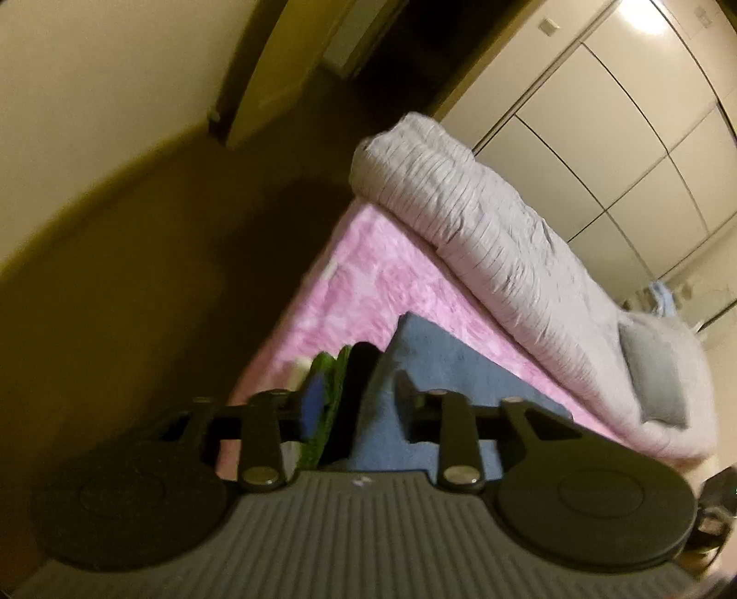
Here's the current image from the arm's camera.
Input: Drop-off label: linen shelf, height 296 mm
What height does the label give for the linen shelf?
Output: The label gives a height of 296 mm.
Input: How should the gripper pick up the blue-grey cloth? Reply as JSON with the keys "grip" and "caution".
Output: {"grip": "pinch through all the layers at once", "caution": "lift slowly so it does not come undone or drag the cloths beside it"}
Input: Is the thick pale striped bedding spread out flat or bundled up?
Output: It is bundled up in a long, thick roll.
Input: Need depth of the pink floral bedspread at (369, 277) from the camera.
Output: 23.8 inches.
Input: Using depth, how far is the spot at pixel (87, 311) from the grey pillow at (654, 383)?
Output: approx 73.6 inches
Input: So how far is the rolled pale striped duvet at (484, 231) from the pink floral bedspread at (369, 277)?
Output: roughly 10.8 inches
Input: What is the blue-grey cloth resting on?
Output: The pink patterned bedding
